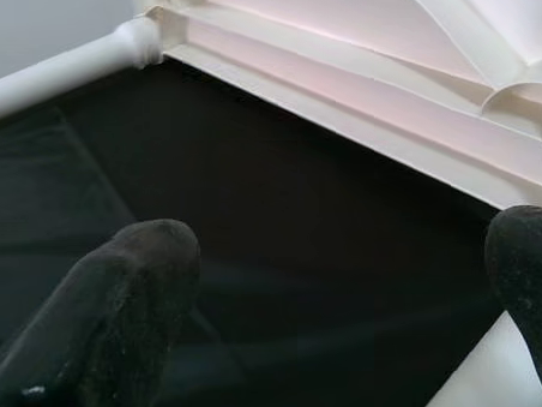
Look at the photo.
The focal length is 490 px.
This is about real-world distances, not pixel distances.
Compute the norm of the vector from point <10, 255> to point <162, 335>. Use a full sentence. In the real scene, point <10, 255> and point <162, 335> are separated by 35.9 centimeters, point to point.
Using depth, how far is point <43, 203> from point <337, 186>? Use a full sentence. Point <43, 203> and point <337, 186> sit about 25.6 centimeters from each other.
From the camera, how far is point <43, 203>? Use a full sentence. Point <43, 203> lies at roughly 44.1 centimeters from the camera.
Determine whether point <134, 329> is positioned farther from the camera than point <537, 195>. nope
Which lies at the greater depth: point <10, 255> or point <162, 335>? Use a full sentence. Checking point <10, 255> against point <162, 335>, the farther from the camera turns out to be point <10, 255>.
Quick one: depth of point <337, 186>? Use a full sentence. The photo places point <337, 186> at a depth of 38.5 centimeters.
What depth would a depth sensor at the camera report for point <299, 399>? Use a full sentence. From where the picture was taken, point <299, 399> is about 25.7 centimeters away.
